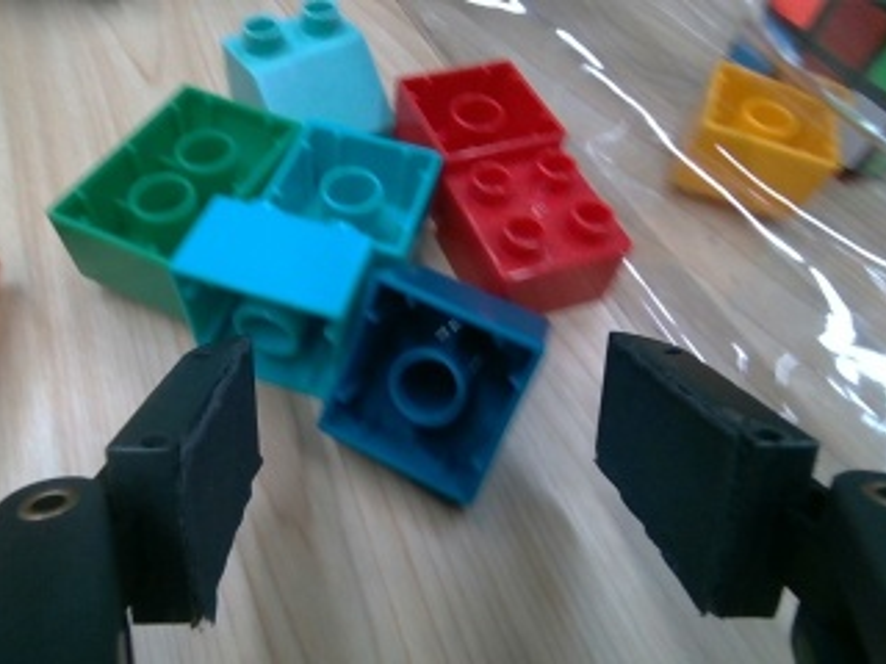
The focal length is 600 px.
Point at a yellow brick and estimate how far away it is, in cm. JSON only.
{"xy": [762, 136], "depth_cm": 14.8}
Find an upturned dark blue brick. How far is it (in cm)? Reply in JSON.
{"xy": [433, 374], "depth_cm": 11.0}
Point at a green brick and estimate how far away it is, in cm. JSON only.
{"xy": [156, 189], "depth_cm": 12.6}
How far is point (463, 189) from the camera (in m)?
0.134
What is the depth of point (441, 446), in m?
0.110
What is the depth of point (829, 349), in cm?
13.7
